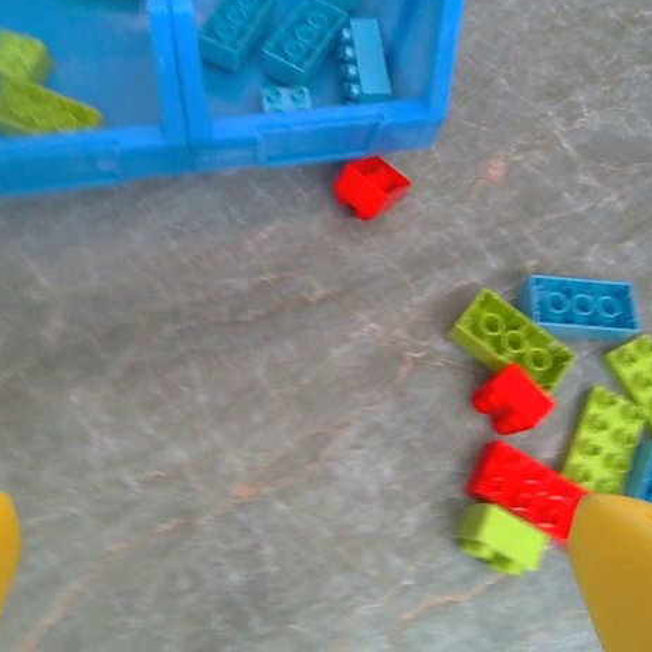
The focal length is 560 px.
- Tell me, which is farther from the gripper's fingertips: the small lime brick seen at (501, 536) or the tray seen at (53, 163)?
- the tray
- Which side of the gripper jaws is the lone red brick seen at (372, 187) on in the image, right or left?
- right
- Image-frame direction for moving the flat red brick seen at (527, 485) into line with the gripper: left or right?
- left
- On the screen, which way vertically is the lone red brick seen at (372, 187) from the flat red brick seen at (527, 485)? Up or down?
- up
